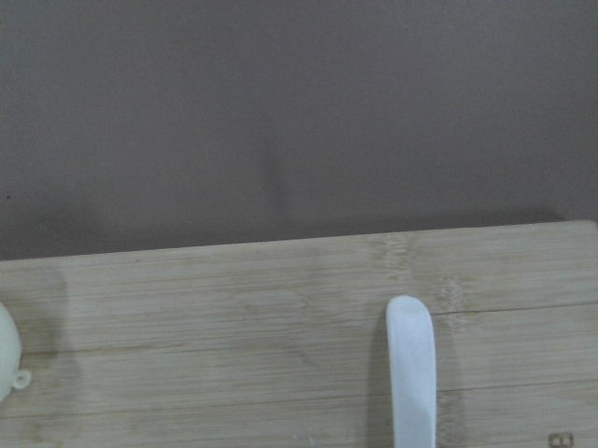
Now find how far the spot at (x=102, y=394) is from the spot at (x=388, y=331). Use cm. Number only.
11.7
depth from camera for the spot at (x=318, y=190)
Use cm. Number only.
19.2
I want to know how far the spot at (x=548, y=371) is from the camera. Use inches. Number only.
6.9
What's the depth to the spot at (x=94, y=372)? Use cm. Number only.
17.5
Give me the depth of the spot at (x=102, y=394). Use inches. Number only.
6.9
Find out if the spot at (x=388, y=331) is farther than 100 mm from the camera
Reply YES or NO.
YES
